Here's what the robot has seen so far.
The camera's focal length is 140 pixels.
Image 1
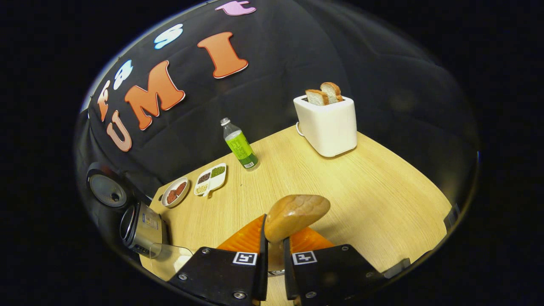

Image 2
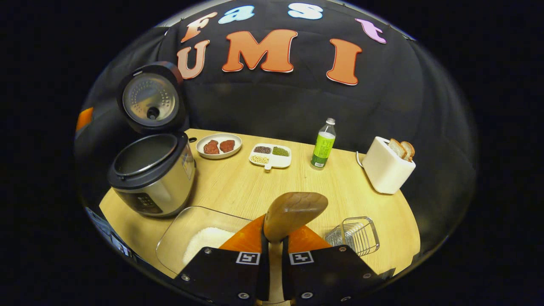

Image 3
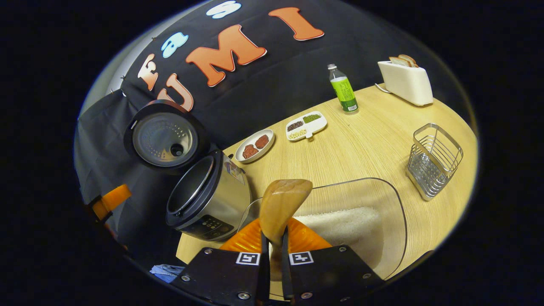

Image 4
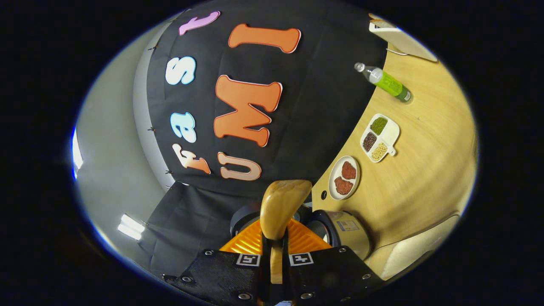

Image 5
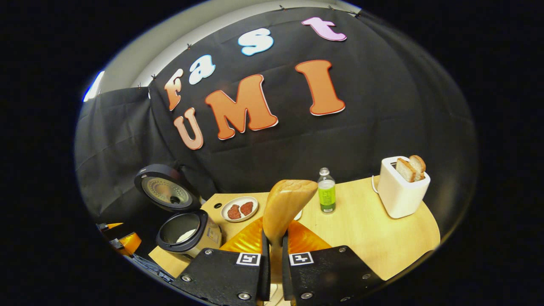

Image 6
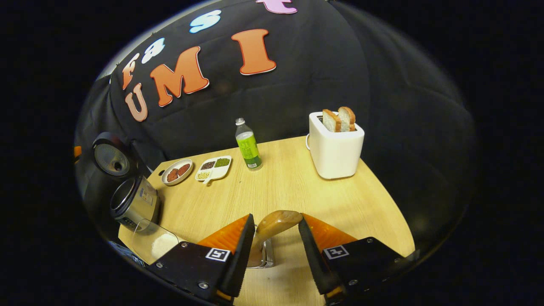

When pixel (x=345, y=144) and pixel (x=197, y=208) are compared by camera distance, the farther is pixel (x=197, y=208).
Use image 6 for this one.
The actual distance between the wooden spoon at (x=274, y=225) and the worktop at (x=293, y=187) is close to 10.0 inches.
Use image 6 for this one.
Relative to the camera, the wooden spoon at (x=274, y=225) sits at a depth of 4.7 inches.
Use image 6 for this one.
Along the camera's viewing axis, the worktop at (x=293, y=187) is 14.4 inches out.
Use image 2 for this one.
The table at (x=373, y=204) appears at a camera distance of 12.5 inches.
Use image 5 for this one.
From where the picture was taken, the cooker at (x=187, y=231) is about 15.9 inches away.
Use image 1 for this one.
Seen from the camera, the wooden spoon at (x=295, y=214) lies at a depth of 3.1 inches.
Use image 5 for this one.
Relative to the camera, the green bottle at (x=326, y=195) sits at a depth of 15.5 inches.
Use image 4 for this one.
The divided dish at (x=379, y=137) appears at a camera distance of 13.8 inches.
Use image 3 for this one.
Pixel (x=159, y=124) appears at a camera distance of 9.5 inches.
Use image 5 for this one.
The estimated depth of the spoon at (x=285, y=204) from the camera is 3.3 inches.
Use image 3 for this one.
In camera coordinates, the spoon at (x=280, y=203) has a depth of 3.5 inches.
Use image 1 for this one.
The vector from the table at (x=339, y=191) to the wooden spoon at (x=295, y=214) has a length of 8.6 inches.
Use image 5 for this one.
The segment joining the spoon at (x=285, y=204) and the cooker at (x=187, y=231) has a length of 23.1 inches.
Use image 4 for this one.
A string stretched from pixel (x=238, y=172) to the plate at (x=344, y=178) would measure 25.1 inches.
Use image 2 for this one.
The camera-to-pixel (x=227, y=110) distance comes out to 26.3 inches.
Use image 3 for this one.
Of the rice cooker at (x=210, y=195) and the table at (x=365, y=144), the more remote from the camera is the table.
